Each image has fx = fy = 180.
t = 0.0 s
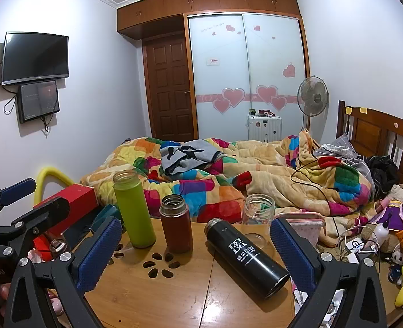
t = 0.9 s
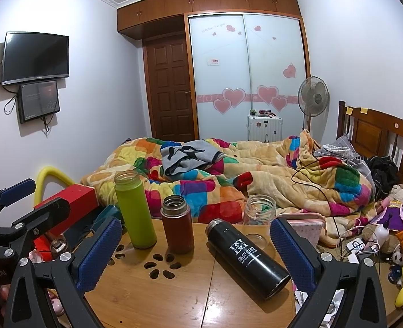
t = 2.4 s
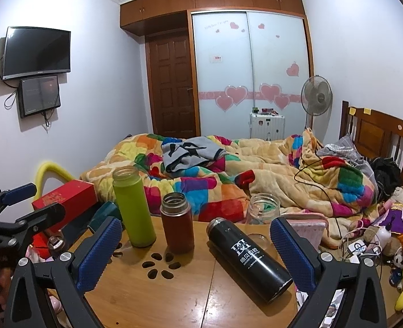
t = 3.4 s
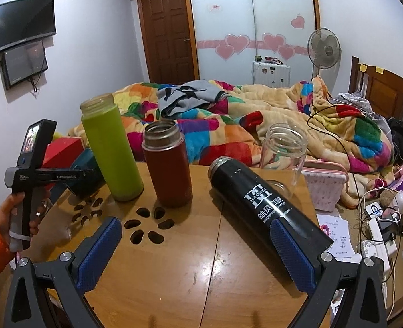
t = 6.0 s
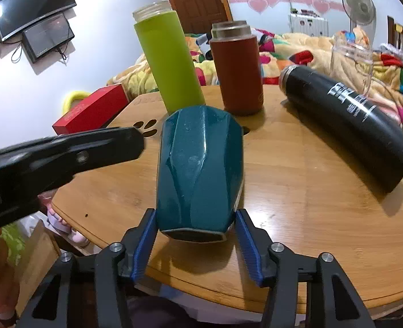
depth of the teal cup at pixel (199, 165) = 0.1 m.
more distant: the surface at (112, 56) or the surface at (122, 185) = The surface at (112, 56).
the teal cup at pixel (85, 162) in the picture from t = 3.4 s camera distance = 0.3 m.
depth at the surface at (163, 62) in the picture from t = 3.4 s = 2.4 m.
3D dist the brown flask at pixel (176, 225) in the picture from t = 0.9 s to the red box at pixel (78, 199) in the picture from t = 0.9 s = 0.5 m.
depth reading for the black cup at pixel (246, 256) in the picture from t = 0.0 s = 0.3 m.
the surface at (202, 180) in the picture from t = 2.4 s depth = 0.7 m.
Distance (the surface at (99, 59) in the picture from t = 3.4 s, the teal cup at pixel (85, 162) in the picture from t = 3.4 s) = 2.0 m.
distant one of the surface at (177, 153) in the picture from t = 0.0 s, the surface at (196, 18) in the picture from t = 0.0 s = The surface at (196, 18) in the picture from t = 0.0 s.
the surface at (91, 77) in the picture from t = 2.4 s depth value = 1.5 m.
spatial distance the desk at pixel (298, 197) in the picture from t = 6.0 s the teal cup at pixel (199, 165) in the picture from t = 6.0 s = 0.1 m.
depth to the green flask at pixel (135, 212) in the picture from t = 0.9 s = 0.3 m.
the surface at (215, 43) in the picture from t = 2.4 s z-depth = 1.9 m.
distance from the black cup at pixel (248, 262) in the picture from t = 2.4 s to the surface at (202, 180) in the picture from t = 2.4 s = 0.5 m.
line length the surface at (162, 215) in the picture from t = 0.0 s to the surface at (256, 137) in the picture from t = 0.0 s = 1.7 m.
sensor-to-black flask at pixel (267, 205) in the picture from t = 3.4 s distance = 0.2 m.
